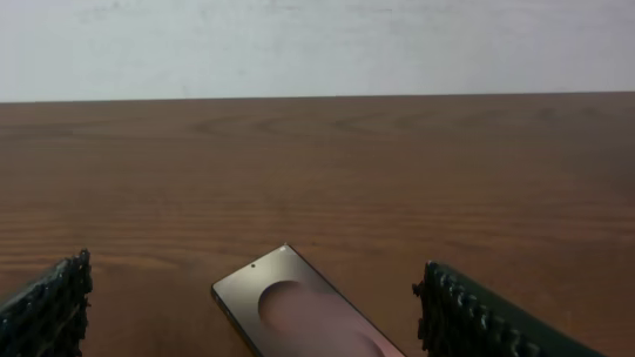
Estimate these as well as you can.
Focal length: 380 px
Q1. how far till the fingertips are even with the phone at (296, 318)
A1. 11.8 cm

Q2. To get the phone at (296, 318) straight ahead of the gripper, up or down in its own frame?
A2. down

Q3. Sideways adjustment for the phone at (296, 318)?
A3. right: 2.4 cm

